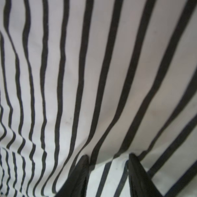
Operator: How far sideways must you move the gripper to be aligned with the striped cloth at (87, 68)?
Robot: 0.6 in left
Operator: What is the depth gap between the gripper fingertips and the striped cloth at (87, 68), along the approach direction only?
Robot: About 0.9 in
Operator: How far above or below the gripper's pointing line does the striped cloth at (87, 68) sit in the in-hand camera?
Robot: 2.7 in up
